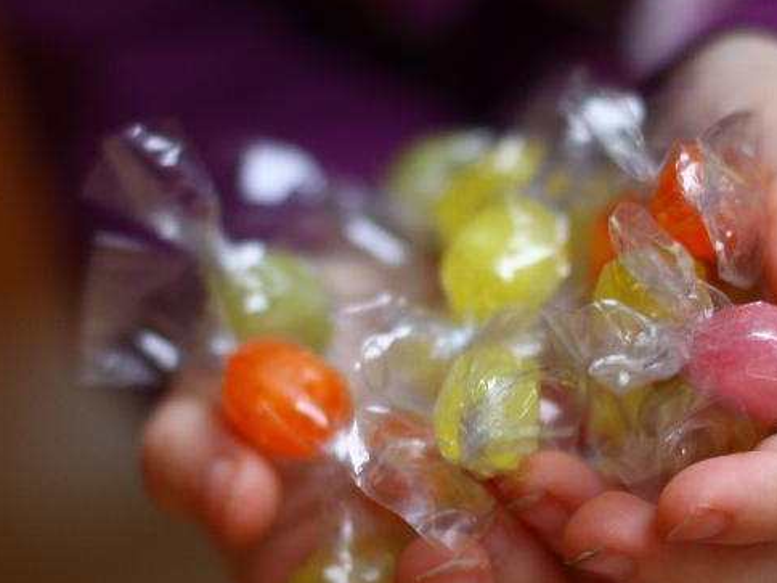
Of the orange candy at (283,397) and the pink candy at (771,362), the camera is farther from the orange candy.
The true width of the yellow candy at (490,410) is 0.7 inches.
The span of the orange candy at (283,397) from edge to edge is 0.7 inches.
The direct distance between the orange candy at (283,397) and the pile of candy at (469,376) works out to 1.2 inches.
